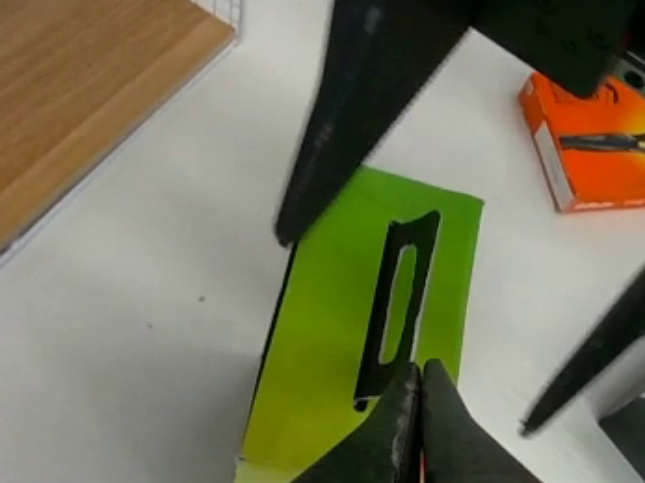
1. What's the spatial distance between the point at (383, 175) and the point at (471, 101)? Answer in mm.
290 millimetres
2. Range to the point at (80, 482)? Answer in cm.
34.0 centimetres
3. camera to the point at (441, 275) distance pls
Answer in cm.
20.4 centimetres
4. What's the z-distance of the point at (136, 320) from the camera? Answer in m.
0.382 metres
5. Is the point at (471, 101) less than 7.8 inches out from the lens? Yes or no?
no
